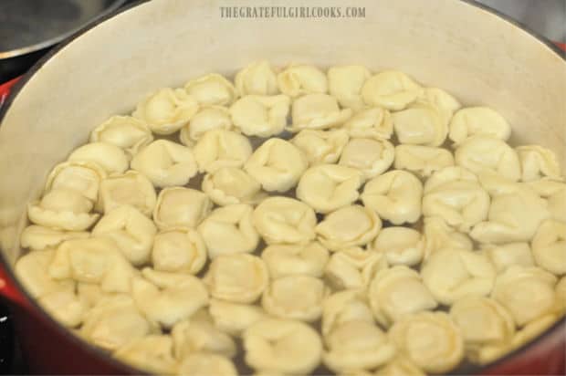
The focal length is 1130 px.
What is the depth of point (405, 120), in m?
0.519
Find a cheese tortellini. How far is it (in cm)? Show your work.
Position in the image: (457, 275)
Endpoints: (422, 275), (495, 274)
Span in the image = √((495 − 422)² + (275 − 274)²) = 73 px
Real span ≈ 2.9 cm
Depth = focal length × real span / span in the image = 1130 × 2.9 / 73 = 44.9 cm
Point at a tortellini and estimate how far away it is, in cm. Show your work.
Position in the image: (92, 264)
Endpoints: (55, 255), (133, 273)
Span in the image = √((133 − 55)² + (273 − 255)²) = 80 px
Real span ≈ 3.2 cm
Depth = focal length × real span / span in the image = 1130 × 3.2 / 80 = 45.2 cm
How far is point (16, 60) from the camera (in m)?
0.517
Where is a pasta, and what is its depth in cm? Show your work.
Position in the image: (165, 163)
Endpoints: (132, 159), (197, 169)
Span in the image = √((197 − 132)² + (169 − 159)²) = 66 px
Real span ≈ 2.9 cm
Depth = focal length × real span / span in the image = 1130 × 2.9 / 66 = 49.7 cm
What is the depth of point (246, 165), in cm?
50.1
